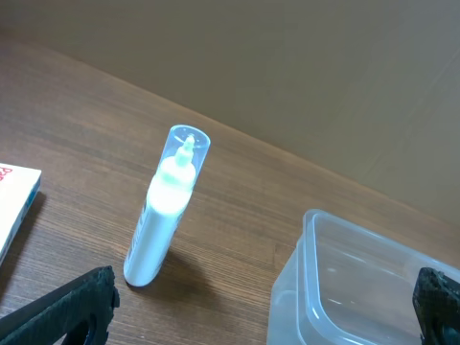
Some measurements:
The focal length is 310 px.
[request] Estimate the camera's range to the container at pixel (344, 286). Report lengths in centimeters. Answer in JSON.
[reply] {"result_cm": 31.5}
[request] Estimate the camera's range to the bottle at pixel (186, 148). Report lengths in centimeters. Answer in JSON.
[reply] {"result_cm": 22.1}
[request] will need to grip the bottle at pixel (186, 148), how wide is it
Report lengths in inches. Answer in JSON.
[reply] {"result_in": 1.1}
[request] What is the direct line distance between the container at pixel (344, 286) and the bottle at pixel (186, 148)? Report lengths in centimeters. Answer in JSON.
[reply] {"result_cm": 21.2}
